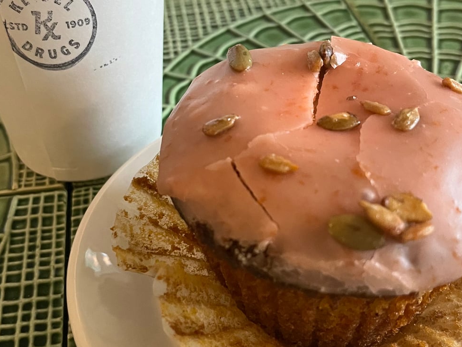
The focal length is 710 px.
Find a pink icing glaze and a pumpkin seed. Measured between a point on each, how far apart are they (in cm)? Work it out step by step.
Pink icing glaze: pixel (338, 168), depth ≈ 16.2 cm
Pumpkin seed: pixel (356, 232), depth ≈ 15.5 cm
Difference across the image ≈ 1.4 cm
Depth difference = 16.2 - 15.5 = 0.7 cm
Straight-line distance = sqrt(difference across the image^2 + depth difference^2) = sqrt(1.4^2 + 0.7^2) = 1.6 cm
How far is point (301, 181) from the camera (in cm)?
16.1
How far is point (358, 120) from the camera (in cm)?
17.3
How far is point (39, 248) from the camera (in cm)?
23.1
